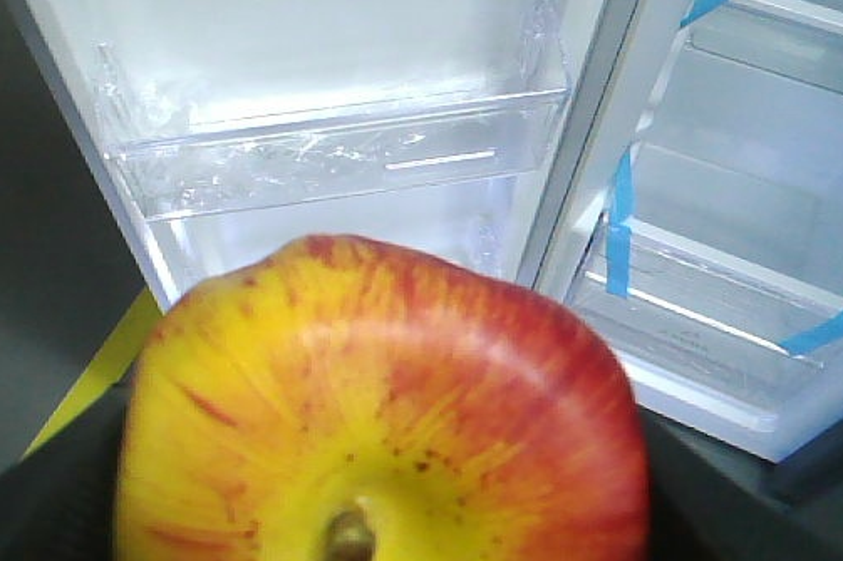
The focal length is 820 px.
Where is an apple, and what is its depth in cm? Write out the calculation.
Pixel: (384, 466)
Edge pixels: (123, 452), (644, 452)
Apparent size = 644 - 123 = 521 px
Real size ~ 6.0 cm
Depth = focal length * real size / apparent size = 820 * 6.0 / 521 = 9.4 cm
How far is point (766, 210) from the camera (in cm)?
120.7
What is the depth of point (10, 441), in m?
1.167
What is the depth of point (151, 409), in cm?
9.5
